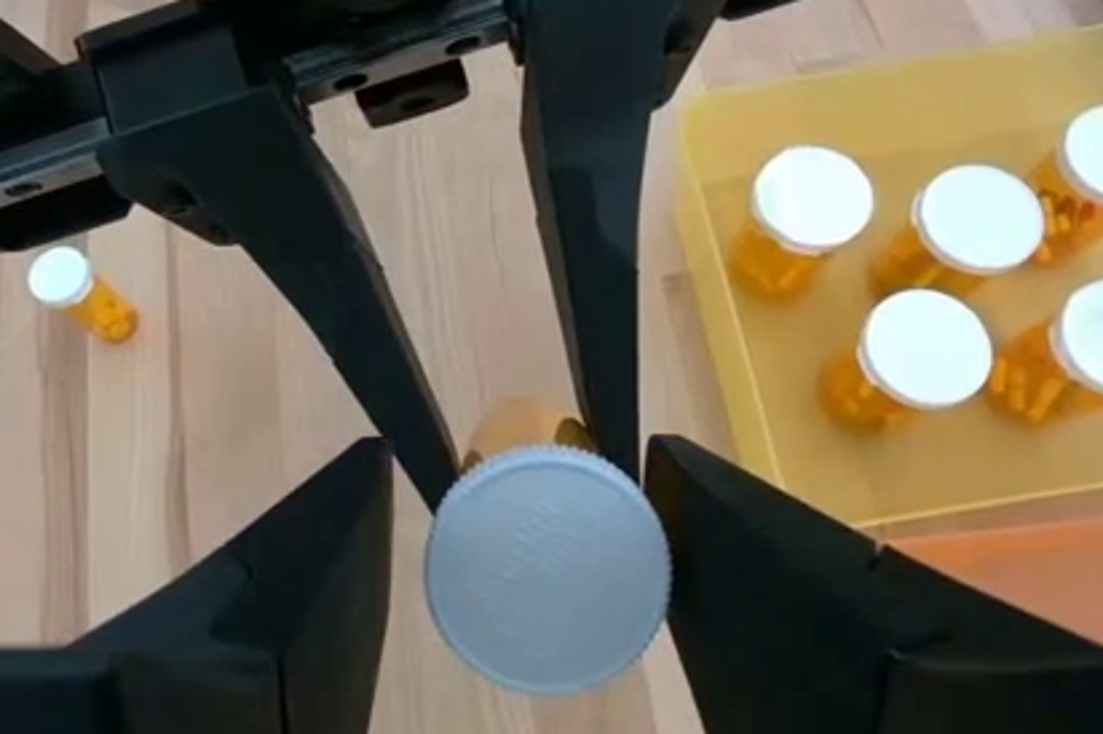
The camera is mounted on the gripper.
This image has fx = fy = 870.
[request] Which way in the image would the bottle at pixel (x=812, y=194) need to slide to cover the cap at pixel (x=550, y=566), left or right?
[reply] left
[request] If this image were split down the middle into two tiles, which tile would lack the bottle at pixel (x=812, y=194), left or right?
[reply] left
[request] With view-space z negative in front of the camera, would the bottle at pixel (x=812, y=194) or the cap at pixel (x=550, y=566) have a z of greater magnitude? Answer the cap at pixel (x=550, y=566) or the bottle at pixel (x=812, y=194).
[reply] the bottle
